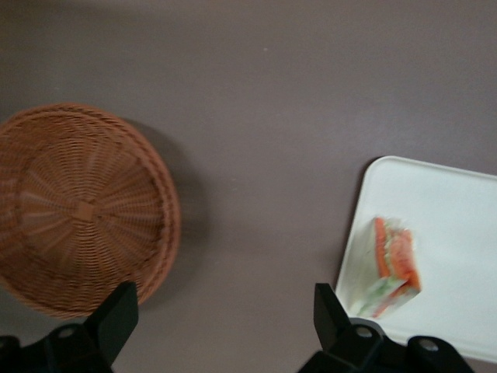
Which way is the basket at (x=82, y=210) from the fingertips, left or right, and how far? Looks like 23.0 cm to the left.
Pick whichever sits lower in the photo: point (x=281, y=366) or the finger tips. In the photo, point (x=281, y=366) appears lower than the finger tips.
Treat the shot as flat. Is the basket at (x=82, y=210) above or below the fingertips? The basket at (x=82, y=210) appears above the fingertips in the shot.
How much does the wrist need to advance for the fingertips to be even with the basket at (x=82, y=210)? Approximately 27.2 cm.
